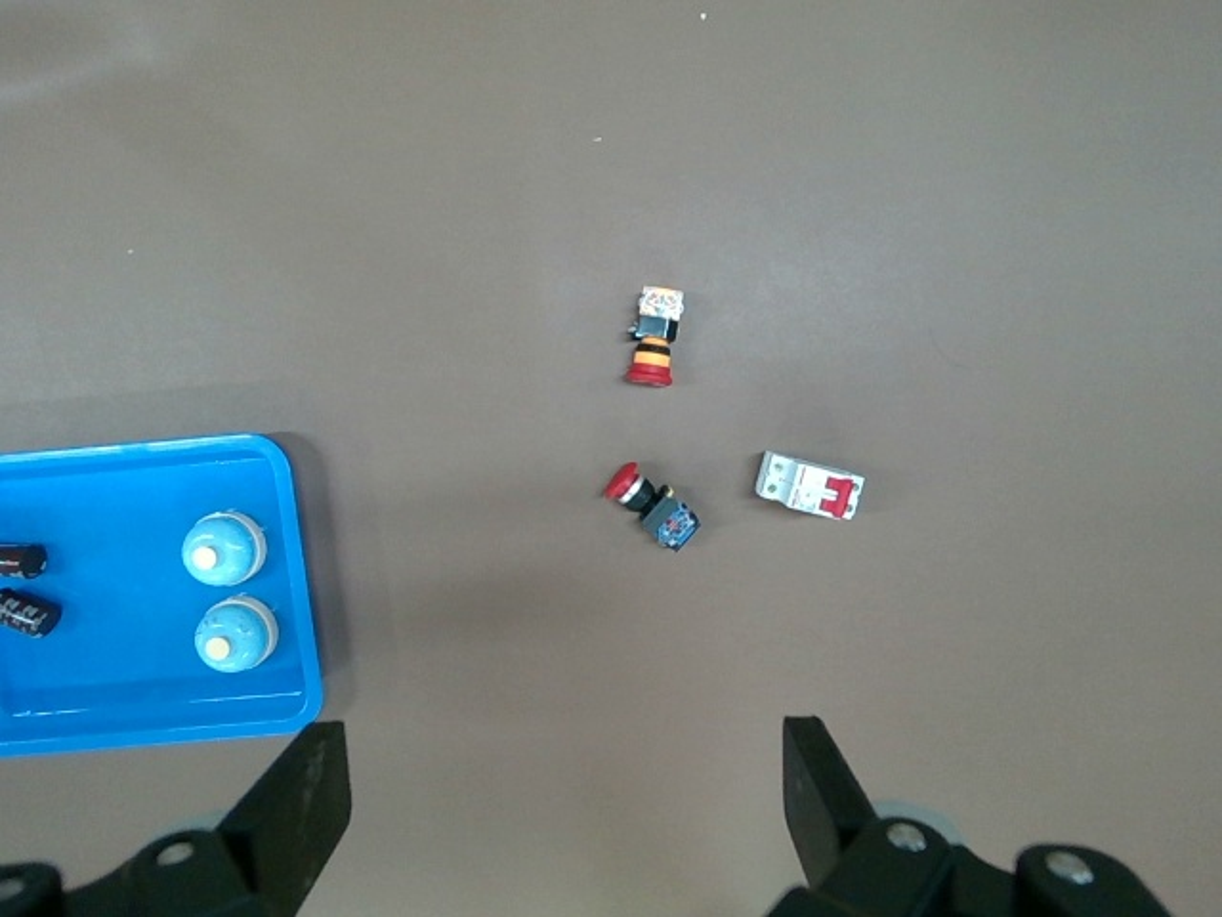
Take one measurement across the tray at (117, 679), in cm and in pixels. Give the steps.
Real size ≈ 26.2 cm
Edges: (139, 444), (163, 741)
Size in the image = √((163 − 139)² + (741 − 444)²) = 298 px
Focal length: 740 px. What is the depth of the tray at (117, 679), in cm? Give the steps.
Distance = focal length × real size ÷ size in the image = 740 × 26.2 ÷ 298 = 65.1 cm
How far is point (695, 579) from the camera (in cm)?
64.7
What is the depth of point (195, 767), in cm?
68.0
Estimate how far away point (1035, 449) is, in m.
0.628
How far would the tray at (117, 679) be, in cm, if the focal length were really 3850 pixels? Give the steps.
Distance = focal length × real size ÷ size in the image = 3850 × 26.2 ÷ 298 = 338.5 cm
